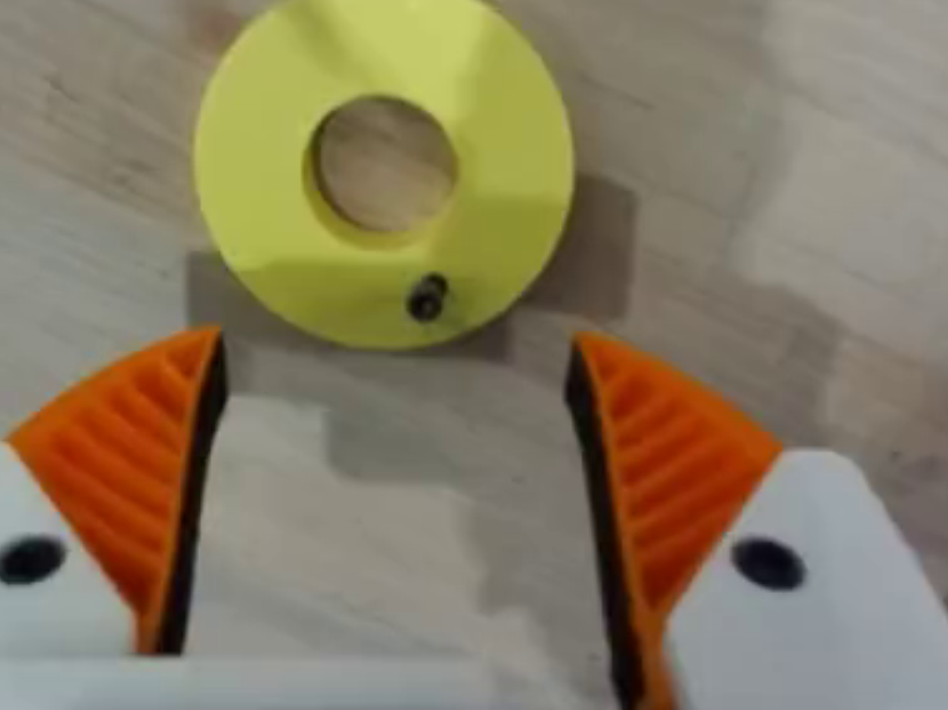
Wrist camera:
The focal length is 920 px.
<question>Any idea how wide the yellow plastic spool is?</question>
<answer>Roughly 0.089 m.</answer>
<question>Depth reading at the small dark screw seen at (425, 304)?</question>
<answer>It's about 0.221 m away.</answer>
